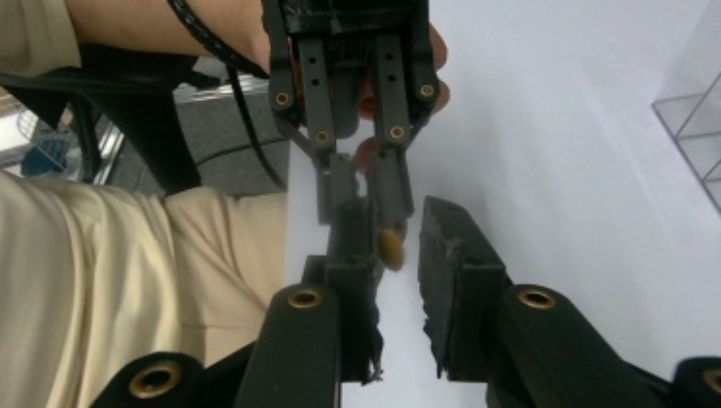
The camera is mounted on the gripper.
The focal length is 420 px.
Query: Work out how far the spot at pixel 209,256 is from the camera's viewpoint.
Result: 36.4 centimetres.
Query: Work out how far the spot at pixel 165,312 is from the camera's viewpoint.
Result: 31.0 centimetres.
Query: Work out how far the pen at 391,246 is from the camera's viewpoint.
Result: 14.4 centimetres.
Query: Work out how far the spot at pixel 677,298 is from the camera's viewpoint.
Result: 26.6 centimetres.
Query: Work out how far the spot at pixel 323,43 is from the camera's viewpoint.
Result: 17.4 centimetres.
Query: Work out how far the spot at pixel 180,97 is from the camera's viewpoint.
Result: 146.7 centimetres.
